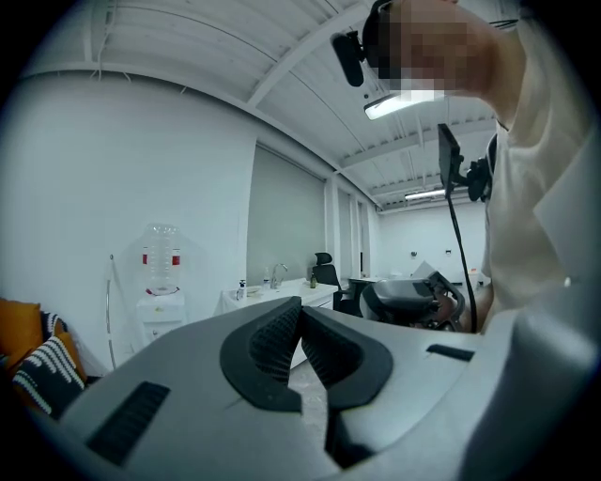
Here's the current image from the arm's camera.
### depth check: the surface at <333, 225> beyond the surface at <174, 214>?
Yes

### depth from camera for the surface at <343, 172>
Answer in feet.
8.6 ft

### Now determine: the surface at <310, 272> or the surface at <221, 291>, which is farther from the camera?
The surface at <310, 272>

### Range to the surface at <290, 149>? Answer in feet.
6.0 ft

